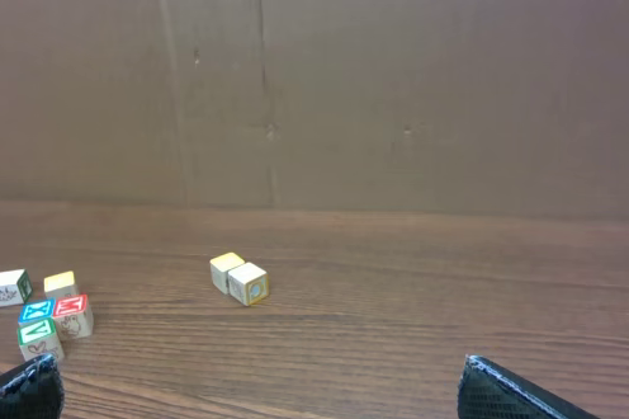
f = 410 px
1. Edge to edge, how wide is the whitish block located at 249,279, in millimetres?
approximately 44 millimetres
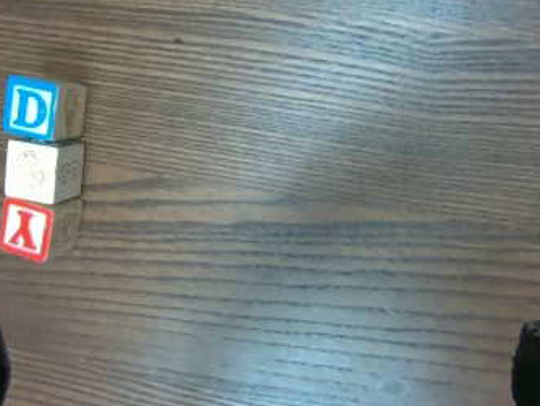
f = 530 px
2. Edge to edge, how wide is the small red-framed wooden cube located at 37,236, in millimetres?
approximately 39 millimetres
